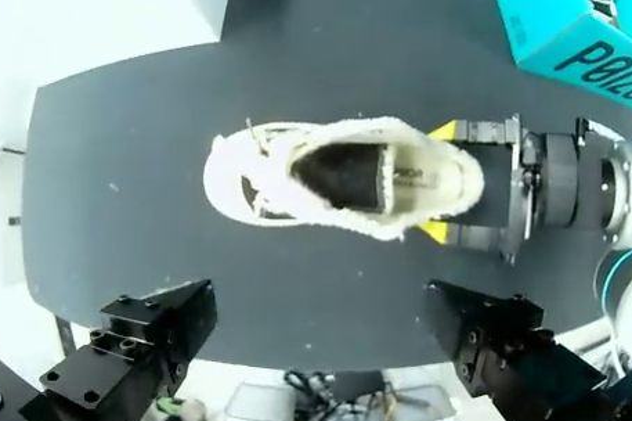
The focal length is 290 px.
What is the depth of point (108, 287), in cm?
29.7
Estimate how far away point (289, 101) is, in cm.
30.9
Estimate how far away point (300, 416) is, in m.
0.827
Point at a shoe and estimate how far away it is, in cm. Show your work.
Position in the image: (371, 176)
Edges: (343, 121), (343, 227)
Size in the image = 227 - 121 = 106 px
True size: about 7.8 cm
Depth = focal length * true size / size in the image = 290 * 7.8 / 106 = 21.3 cm
